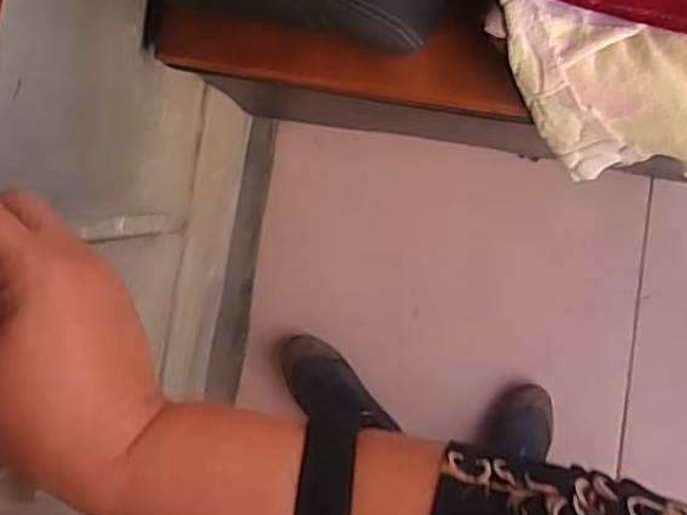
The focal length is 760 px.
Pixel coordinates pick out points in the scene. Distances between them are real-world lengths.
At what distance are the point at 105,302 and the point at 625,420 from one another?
116.8cm

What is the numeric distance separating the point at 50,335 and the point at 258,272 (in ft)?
3.173

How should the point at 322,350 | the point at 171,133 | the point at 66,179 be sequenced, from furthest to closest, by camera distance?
the point at 322,350, the point at 171,133, the point at 66,179

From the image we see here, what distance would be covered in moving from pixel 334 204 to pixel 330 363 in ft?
0.833

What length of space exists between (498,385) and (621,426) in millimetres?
230

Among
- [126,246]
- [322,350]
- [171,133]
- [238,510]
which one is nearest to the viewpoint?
[238,510]

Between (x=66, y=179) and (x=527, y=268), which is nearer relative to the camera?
(x=66, y=179)

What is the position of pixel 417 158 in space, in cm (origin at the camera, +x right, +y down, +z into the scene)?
(12.1, -16.2, 122.2)

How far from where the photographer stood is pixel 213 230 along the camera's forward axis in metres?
1.044

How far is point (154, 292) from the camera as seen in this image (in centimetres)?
82.7

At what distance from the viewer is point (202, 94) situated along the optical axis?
2.847 feet

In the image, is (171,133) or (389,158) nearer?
(171,133)

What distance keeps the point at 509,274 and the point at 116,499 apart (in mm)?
1035

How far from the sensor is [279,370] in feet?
4.163

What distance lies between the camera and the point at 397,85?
2.094 feet

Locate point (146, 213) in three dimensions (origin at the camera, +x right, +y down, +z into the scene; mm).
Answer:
(-186, -44, 745)

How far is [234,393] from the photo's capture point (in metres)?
1.251

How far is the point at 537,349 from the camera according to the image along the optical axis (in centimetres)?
126.8

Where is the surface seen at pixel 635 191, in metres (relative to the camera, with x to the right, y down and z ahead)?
(0.496, -0.111, 1.249)

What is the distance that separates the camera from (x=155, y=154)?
0.741m

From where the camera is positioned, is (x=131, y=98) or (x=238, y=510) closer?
(x=238, y=510)

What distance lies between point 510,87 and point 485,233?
0.659m

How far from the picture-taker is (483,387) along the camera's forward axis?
4.134 feet
